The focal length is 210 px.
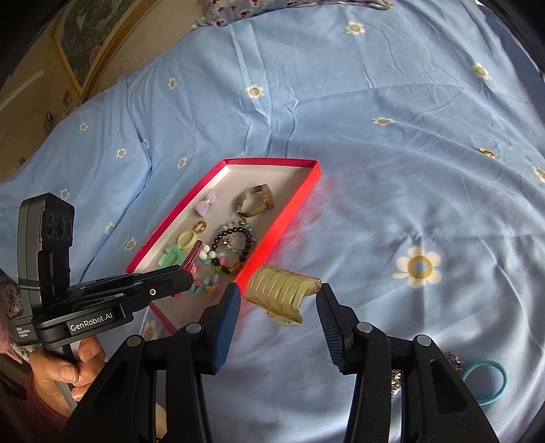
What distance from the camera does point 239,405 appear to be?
12.7cm

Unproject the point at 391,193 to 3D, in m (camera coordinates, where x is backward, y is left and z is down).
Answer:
(-0.222, -0.137, -0.048)

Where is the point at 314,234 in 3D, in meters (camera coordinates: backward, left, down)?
(-0.231, -0.042, 0.001)

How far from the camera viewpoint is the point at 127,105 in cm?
61.1

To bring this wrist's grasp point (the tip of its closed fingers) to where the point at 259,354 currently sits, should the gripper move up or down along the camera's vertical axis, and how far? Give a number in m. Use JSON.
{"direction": "down", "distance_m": 0.068}

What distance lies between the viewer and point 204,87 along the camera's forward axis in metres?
0.48

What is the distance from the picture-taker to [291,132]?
0.43 m

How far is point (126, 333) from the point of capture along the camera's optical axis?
247 millimetres

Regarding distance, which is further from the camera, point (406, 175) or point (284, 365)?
point (406, 175)

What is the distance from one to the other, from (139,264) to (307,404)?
319mm

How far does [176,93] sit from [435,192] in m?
0.74

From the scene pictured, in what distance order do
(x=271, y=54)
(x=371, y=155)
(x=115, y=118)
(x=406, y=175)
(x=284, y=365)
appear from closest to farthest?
(x=284, y=365), (x=406, y=175), (x=371, y=155), (x=271, y=54), (x=115, y=118)

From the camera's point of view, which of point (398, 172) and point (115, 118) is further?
point (115, 118)

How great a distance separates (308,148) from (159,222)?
0.36 meters

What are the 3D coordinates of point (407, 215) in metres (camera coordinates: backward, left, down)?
(-0.195, -0.141, -0.020)

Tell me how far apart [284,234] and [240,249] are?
0.06 meters

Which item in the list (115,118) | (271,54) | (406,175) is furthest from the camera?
(115,118)

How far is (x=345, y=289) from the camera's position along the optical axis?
17.1 cm

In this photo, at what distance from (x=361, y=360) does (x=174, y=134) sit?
0.78m

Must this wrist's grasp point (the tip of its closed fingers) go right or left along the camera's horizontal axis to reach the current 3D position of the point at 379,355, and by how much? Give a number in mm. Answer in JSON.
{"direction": "right", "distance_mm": 35}

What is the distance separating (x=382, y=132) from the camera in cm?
29.9

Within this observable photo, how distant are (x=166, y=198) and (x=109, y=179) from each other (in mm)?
383

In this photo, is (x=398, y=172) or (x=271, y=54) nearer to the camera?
(x=398, y=172)

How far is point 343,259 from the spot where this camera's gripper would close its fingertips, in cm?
9.0

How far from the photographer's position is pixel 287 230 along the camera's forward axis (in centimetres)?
25.1

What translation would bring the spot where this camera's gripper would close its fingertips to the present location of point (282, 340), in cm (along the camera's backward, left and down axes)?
(-3.1, -0.4, 5.4)

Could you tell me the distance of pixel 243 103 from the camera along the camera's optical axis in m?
0.47
